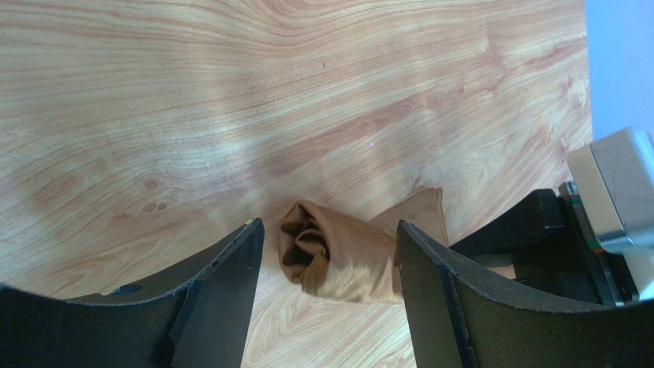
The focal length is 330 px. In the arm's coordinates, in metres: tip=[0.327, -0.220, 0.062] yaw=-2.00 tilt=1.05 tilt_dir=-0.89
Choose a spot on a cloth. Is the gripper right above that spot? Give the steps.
Cloth: pixel (337, 249)
Where the gripper would land: (273, 220)
Error right in the image ≈ 0.023 m
Error up in the image ≈ -0.015 m
Image right, in the arm's axes = (cos(yaw), sin(yaw)) = (cos(-2.00), sin(-2.00)) = (-0.416, -0.909)
Image up, in the arm's axes = (-sin(yaw), cos(yaw)) = (0.909, -0.416)
Move = error right × image right + error up × image up = 0.023 × (-0.416, -0.909) + (-0.015) × (0.909, -0.416) = (-0.023, -0.015) m
Goal = tip + move = (0.327, -0.220) + (-0.023, -0.015) = (0.304, -0.235) m
Length of the move = √((-0.023)² + (-0.015)²) = 0.027 m
Lined up (within 0.02 m)? 0.027 ≥ 0.02, so no
